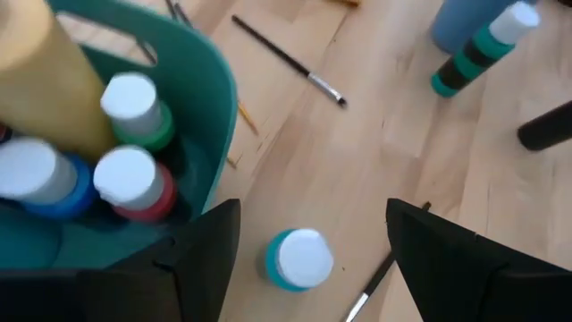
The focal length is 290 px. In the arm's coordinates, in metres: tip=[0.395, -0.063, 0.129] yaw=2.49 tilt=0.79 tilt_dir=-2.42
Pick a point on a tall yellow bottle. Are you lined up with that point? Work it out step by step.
Tall yellow bottle: at (50, 81)
Spot straight below the gripper: (294, 232)
Error right in the image ≈ -0.112 m
Error up in the image ≈ 0.055 m
Image right, in the arm's axes = (cos(yaw), sin(yaw)) = (cos(2.49), sin(2.49)) = (-0.795, 0.606)
Image up, in the arm's axes = (-sin(yaw), cos(yaw)) = (-0.606, -0.795)
Move = error right * image right + error up * image up = -0.112 * (-0.795, 0.606) + 0.055 * (-0.606, -0.795) = (0.056, -0.112) m
Goal = tip + move = (0.395, -0.063) + (0.056, -0.112) = (0.451, -0.175) m
Distance to move = sqrt(0.056^2 + (-0.112)^2) = 0.125 m
Lined up (within 0.02 m)? 0.125 >= 0.02, so no
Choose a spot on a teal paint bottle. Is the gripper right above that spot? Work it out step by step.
Teal paint bottle: at (489, 45)
Spot straight below the gripper: (294, 232)
Error right in the image ≈ 0.182 m
Error up in the image ≈ 0.172 m
Image right, in the arm's axes = (cos(yaw), sin(yaw)) = (cos(2.49), sin(2.49)) = (-0.795, 0.606)
Image up, in the arm's axes = (-sin(yaw), cos(yaw)) = (-0.606, -0.795)
Move = error right * image right + error up * image up = 0.182 * (-0.795, 0.606) + 0.172 * (-0.606, -0.795) = (-0.249, -0.026) m
Goal = tip + move = (0.395, -0.063) + (-0.249, -0.026) = (0.146, -0.089) m
Distance to move = sqrt((-0.249)^2 + (-0.026)^2) = 0.250 m
Lined up (within 0.02 m)? 0.250 >= 0.02, so no
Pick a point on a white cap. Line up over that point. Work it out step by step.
White cap: at (38, 173)
Spot straight below the gripper: (294, 232)
Error right in the image ≈ -0.117 m
Error up in the image ≈ 0.020 m
Image right, in the arm's axes = (cos(yaw), sin(yaw)) = (cos(2.49), sin(2.49)) = (-0.795, 0.606)
Image up, in the arm's axes = (-sin(yaw), cos(yaw)) = (-0.606, -0.795)
Move = error right * image right + error up * image up = -0.117 * (-0.795, 0.606) + 0.020 * (-0.606, -0.795) = (0.081, -0.087) m
Goal = tip + move = (0.395, -0.063) + (0.081, -0.087) = (0.476, -0.150) m
Distance to move = sqrt(0.081^2 + (-0.087)^2) = 0.119 m
Lined up already (within 0.02 m)? 0.119 >= 0.02, so no
